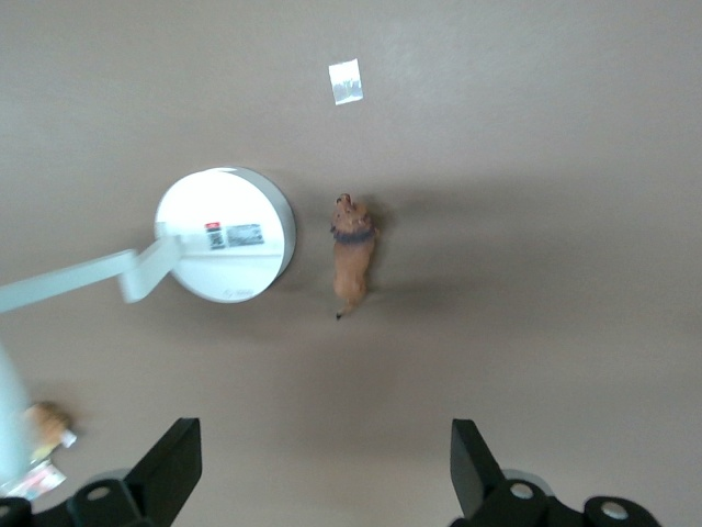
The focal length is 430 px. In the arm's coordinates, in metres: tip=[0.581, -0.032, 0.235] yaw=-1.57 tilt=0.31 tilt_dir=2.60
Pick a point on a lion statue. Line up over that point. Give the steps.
Lion statue: pixel (351, 257)
Spot straight below the gripper: (384, 248)
Gap right in the image ≈ -0.020 m
Gap up in the image ≈ 0.010 m (as if seen from straight overhead; perspective puts the point's pixel below the landing spot)
Image right, in the arm's axes = (cos(yaw), sin(yaw)) = (cos(-1.57), sin(-1.57)) = (0.001, -1.000)
Image up, in the arm's axes = (-sin(yaw), cos(yaw)) = (1.000, 0.001)
Move = gap right × image right + gap up × image up = -0.020 × (0.001, -1.000) + 0.010 × (1.000, 0.001) = (0.010, 0.020) m
Target = tip + move = (0.581, -0.032) + (0.010, 0.020) = (0.591, -0.012) m
Length of the move = √(0.010² + 0.020²) = 0.022 m
Lined up before the move (within 0.02 m)? 0.022 ≥ 0.02, so no
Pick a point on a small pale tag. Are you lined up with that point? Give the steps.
Small pale tag: pixel (347, 80)
Spot straight below the gripper: (384, 248)
Gap right in the image ≈ -0.031 m
Gap up in the image ≈ 0.140 m
Image right, in the arm's axes = (cos(yaw), sin(yaw)) = (cos(-1.57), sin(-1.57)) = (0.001, -1.000)
Image up, in the arm's axes = (-sin(yaw), cos(yaw)) = (1.000, 0.001)
Move = gap right × image right + gap up × image up = -0.031 × (0.001, -1.000) + 0.140 × (1.000, 0.001) = (0.140, 0.031) m
Target = tip + move = (0.581, -0.032) + (0.140, 0.031) = (0.721, -0.001) m
Length of the move = √(0.140² + 0.031²) = 0.143 m
Lined up (within 0.02 m)? 0.143 ≥ 0.02, so no
